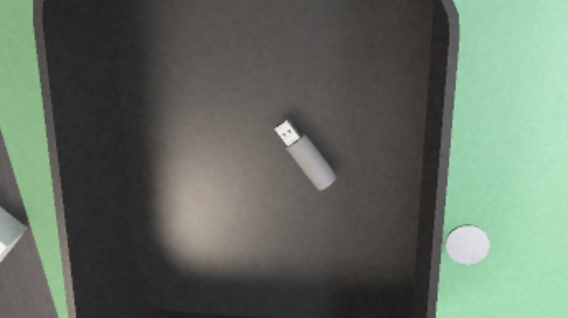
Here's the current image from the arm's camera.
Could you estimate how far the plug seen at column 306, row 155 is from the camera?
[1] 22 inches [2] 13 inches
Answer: [2]
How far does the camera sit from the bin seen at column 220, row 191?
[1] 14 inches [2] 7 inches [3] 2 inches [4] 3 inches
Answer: [1]
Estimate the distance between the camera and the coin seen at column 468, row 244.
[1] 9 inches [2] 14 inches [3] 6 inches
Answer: [2]
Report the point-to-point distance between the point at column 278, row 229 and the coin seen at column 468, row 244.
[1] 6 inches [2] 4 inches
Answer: [2]
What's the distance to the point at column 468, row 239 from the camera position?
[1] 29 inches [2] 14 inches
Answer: [2]
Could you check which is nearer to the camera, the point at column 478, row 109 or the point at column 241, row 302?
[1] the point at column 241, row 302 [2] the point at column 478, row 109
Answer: [2]
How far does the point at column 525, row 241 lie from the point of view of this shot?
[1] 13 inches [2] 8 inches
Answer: [1]
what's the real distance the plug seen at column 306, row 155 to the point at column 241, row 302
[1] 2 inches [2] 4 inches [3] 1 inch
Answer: [2]
